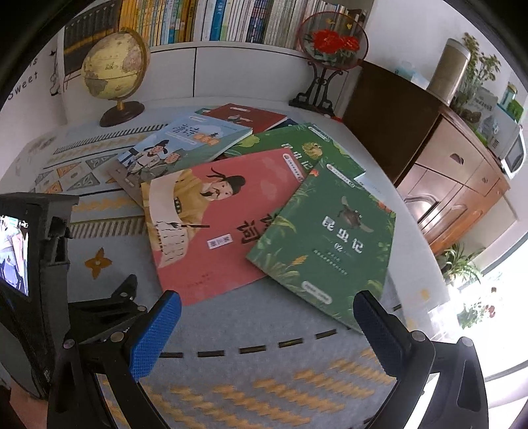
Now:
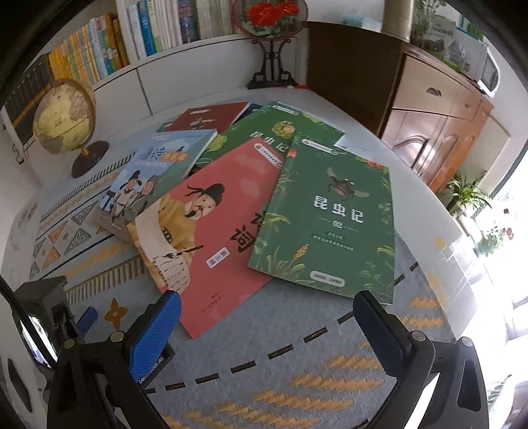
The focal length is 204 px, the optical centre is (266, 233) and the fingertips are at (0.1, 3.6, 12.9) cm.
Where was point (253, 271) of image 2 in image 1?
[250, 264]
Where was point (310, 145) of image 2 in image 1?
[333, 171]
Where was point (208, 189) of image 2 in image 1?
[230, 178]
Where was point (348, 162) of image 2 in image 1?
[362, 197]
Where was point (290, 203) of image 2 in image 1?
[301, 214]
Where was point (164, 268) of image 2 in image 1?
[164, 235]
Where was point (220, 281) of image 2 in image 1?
[215, 264]
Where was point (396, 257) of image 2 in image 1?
[383, 293]
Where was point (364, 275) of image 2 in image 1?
[350, 300]
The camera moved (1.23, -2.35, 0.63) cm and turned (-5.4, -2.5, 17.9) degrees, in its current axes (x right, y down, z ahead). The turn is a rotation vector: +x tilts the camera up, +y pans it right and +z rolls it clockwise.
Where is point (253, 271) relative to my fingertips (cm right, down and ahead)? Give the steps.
Match in image 1: (250, 264)
Lens distortion: small
With the camera's turn undone = (250, 264) rotated by (5.4, 2.5, -17.9) degrees = (266, 247)
Parallax in y = 247 - 271 = -24 px
Pixels from centre = 247 - 233 = 14 px
Depth = (focal length × move down - pixels from centre × move ahead) / parallax = (204 × (-2.35) - 14 × 0.63) / (-24) = (-479.4 - 8.82) / (-24) = -488.22 / (-24) = 20.3 cm
Right of the camera = (x - centre x) × depth / focal length = (253 - 266) × 20.3 / 204 = -1.3 cm
Down from the camera = (y - centre y) × depth / focal length = (271 - 233) × 20.3 / 204 = 3.8 cm
From the fingertips = (right, down, depth) - fingertips = (-1.3, 3.8, 20.3) - (0.1, 3.6, 12.9) = (-1.4, 0.2, 7.4) cm
Between the fingers? no
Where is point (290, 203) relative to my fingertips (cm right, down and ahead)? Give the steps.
Match in image 1: (301, 214)
Lens distortion: small
With the camera's turn undone = (301, 214) rotated by (5.4, 2.5, -17.9) degrees = (300, 183)
Parallax in y = 183 - 203 = -20 px
Pixels from centre = 183 - 233 = -50 px
Depth = (focal length × move down - pixels from centre × move ahead) / parallax = (204 × (-2.35) - (-50) × 0.63) / (-20) = (-479.4 - (-31.5)) / (-20) = -447.9 / (-20) = 22.4 cm
Right of the camera = (x - centre x) × depth / focal length = (290 - 266) × 22.4 / 204 = 2.6 cm
Down from the camera = (y - centre y) × depth / focal length = (203 - 233) × 22.4 / 204 = -3.3 cm
From the fingertips = (right, down, depth) - fingertips = (2.6, -3.3, 22.4) - (0.1, 3.6, 12.9) = (2.5, -6.9, 9.5) cm
Between the fingers? no
